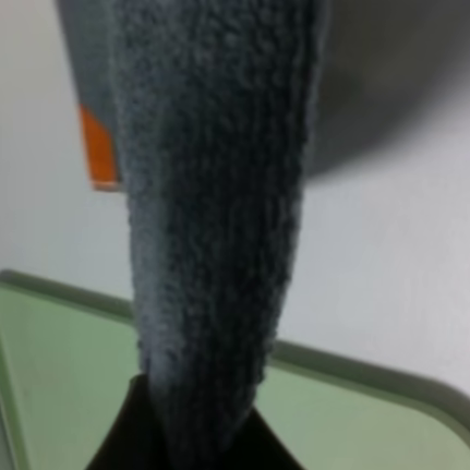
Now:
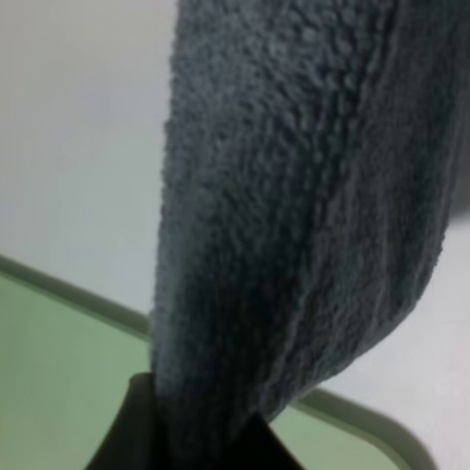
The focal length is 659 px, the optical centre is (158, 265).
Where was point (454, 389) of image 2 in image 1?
out of view
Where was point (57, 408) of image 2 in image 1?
[104, 415]
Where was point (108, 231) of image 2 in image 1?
[120, 232]
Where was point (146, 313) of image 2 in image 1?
hidden
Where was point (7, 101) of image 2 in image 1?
out of view
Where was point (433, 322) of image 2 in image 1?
out of view
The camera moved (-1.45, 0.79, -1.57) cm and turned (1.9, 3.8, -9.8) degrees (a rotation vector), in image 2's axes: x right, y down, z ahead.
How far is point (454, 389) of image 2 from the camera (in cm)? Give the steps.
Same point in image 1: out of view, so can't triangulate
Depth by eye ≈ 27.8 cm
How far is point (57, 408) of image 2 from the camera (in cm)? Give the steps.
Same point in image 1: (104, 415)
Lens distortion: small
Corrected for the turn = (104, 415) rotated by (-1.9, -3.8, 9.8) degrees = (32, 424)
Shift in x = 32 − 57 = -25 px
Pixels from centre = 32 − 158 = -126 px
Depth = (focal length × move right − pixels from centre × move ahead) / shift = (659 × (-1.45) − (-126) × (-1.57)) / (-25) = (-955.55 − 197.82) / (-25) = -1153.37 / (-25) = 46.1 cm
